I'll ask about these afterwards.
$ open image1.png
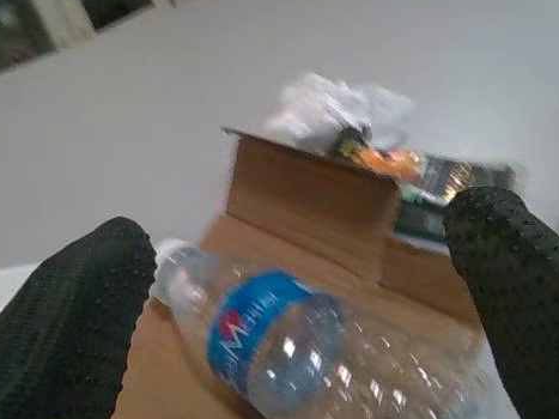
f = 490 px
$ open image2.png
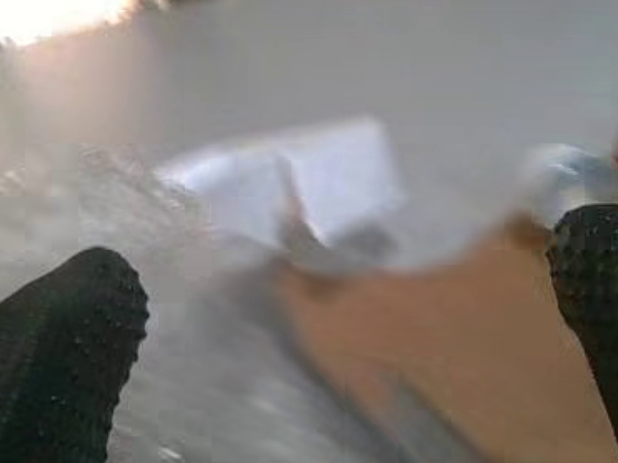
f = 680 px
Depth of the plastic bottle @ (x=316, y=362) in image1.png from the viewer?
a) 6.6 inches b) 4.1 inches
a)
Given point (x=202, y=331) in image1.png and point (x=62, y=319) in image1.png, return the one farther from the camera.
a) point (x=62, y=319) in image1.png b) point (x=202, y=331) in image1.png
b)
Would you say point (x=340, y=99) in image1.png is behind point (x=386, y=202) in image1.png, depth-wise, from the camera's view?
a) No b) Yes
b)
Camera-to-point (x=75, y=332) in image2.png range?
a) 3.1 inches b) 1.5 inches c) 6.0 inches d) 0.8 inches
a)
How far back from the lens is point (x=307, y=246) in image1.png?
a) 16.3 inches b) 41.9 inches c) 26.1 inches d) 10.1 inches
d)
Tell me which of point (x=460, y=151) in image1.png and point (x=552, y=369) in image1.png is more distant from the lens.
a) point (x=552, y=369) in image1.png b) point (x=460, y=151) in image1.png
b)
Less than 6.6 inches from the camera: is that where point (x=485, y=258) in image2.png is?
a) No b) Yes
a)
